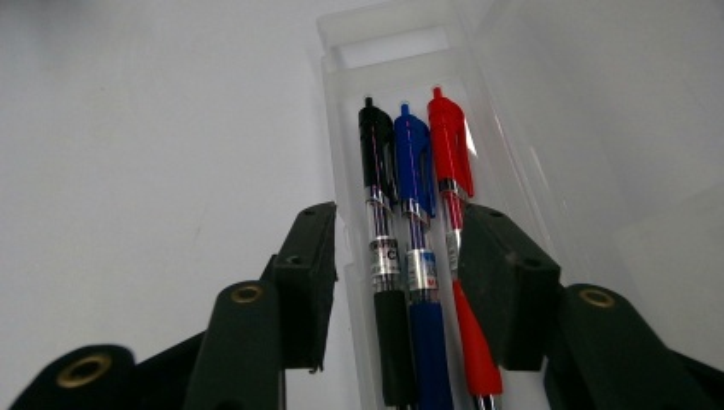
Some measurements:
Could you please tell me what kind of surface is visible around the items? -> It is a plain, whitish surface.
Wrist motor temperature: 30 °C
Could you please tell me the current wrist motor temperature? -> It is 30 °C.
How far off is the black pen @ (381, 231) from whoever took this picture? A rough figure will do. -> ~151 millimeters
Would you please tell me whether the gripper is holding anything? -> The gripper's jaws are open and do not appear to be holding anything.
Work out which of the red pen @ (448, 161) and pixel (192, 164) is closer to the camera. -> the red pen @ (448, 161)
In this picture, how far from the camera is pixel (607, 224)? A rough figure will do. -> ~149 millimeters
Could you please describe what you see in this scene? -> Three retractable pens, one black, one blue and one red, lie side by side in a translucent plastic tray. The tray rests on a plain white surface. The dark jaws of a gripper reach in from the bottom of the view.
